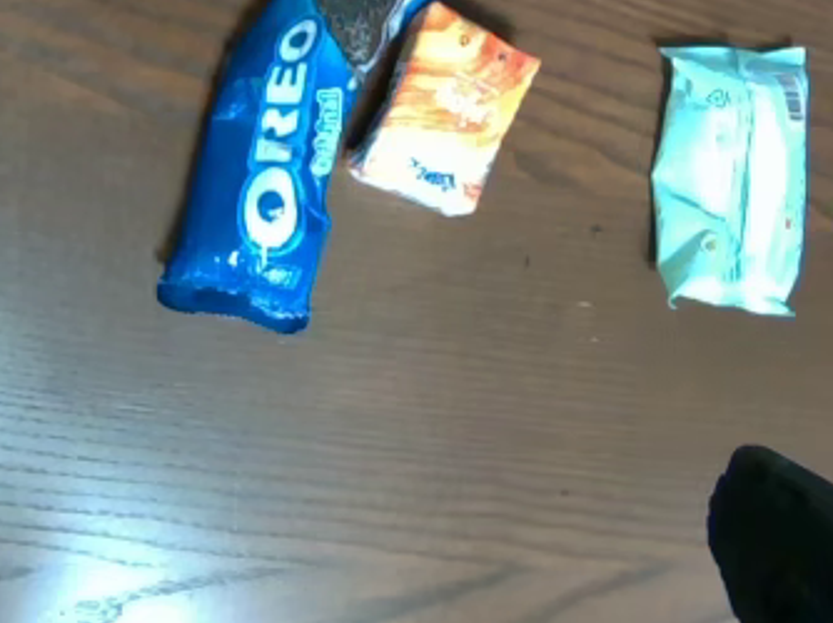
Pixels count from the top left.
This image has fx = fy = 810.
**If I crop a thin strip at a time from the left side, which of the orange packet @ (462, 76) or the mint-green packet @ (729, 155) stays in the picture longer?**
the mint-green packet

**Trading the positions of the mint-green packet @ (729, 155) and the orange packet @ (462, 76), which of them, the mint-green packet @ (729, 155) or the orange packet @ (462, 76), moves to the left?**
the mint-green packet

